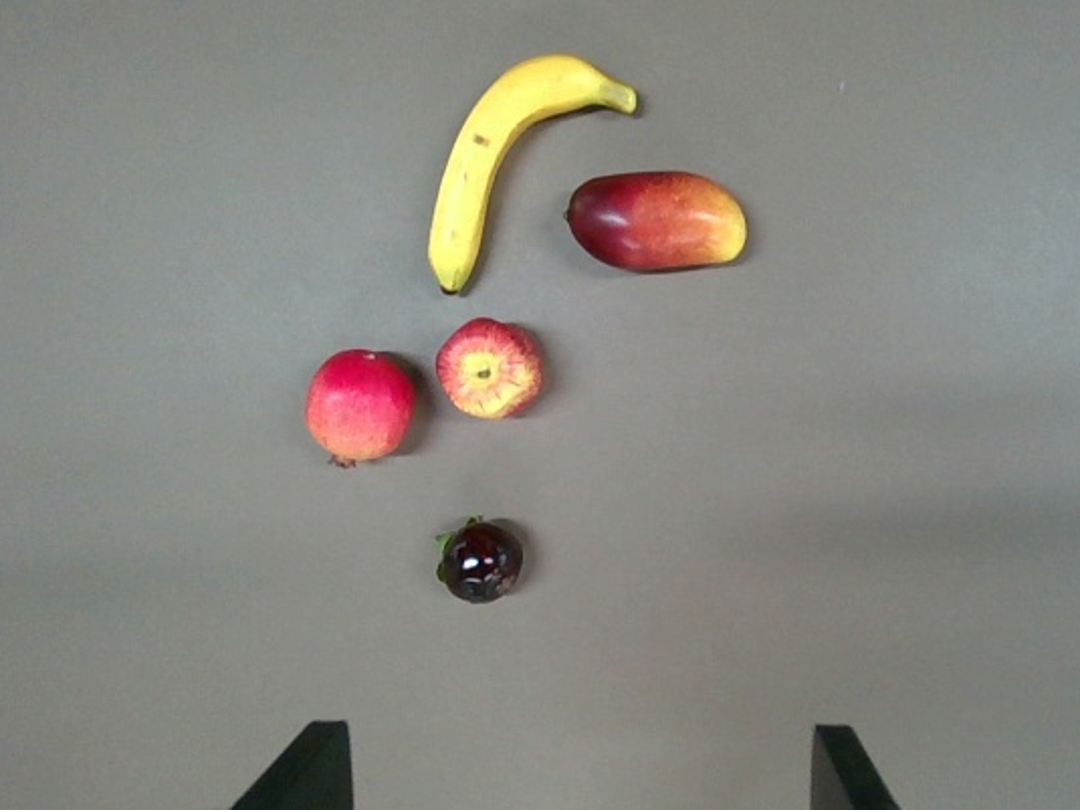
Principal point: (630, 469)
Query: Where would the banana be in the camera's coordinate system (x forward, y left, z up)? Give x, y, z in millimeters.
Result: (526, 54, 259)
Query: Roughly where is the apple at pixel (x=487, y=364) relative to the camera, in millimeters? Use x forward, y left, z up for the axes and give x, y, z.
Result: (531, 97, 71)
